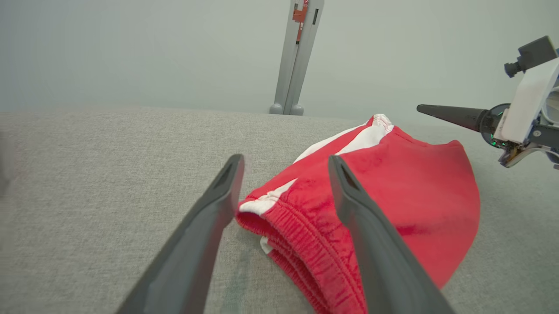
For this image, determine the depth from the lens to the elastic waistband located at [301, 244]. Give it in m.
0.125

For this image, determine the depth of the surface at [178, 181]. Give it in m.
0.196

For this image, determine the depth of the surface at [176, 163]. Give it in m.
0.213

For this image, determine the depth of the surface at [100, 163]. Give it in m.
0.197

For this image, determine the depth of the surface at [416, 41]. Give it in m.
0.601

